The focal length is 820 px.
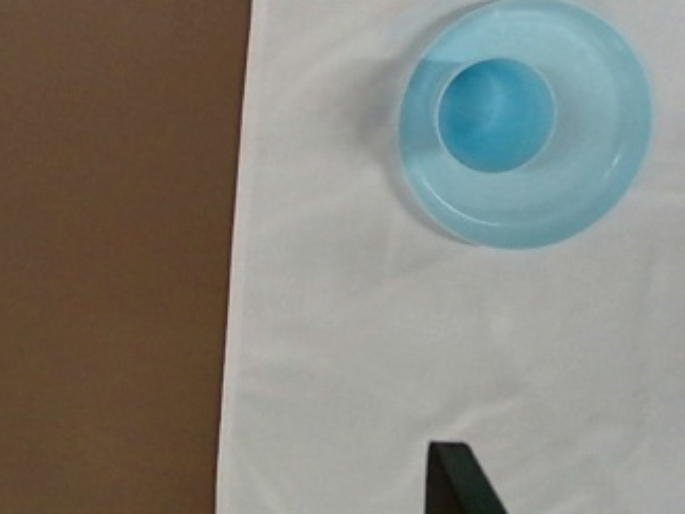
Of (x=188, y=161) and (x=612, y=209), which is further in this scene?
(x=612, y=209)

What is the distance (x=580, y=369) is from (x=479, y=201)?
0.547 ft

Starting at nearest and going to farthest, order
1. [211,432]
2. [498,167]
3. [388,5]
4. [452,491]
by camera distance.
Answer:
[452,491], [388,5], [498,167], [211,432]

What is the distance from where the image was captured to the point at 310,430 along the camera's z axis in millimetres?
682

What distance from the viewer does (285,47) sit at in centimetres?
58.3

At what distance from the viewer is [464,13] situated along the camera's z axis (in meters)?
0.590

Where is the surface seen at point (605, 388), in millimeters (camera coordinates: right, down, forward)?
(207, 103, 695)

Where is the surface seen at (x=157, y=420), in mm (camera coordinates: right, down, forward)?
(-151, 132, 664)

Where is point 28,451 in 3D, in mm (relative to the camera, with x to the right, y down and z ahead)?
(-258, 161, 661)

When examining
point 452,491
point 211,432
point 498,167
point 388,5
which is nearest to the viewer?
point 452,491

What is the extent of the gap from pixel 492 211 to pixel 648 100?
136 mm

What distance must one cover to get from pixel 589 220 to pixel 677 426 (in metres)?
0.199

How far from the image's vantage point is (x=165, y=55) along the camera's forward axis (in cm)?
57.5

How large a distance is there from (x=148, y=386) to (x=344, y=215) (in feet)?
0.686

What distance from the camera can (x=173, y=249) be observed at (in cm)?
62.0

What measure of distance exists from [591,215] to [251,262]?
25.6cm

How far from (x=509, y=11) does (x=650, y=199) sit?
0.598ft

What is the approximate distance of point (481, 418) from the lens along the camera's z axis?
693 millimetres

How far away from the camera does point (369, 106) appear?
0.603 m

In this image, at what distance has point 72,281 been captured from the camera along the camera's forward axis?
61.9cm

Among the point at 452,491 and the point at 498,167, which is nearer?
the point at 452,491

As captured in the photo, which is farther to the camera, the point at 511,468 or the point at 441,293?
the point at 511,468

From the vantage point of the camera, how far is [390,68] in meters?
0.596
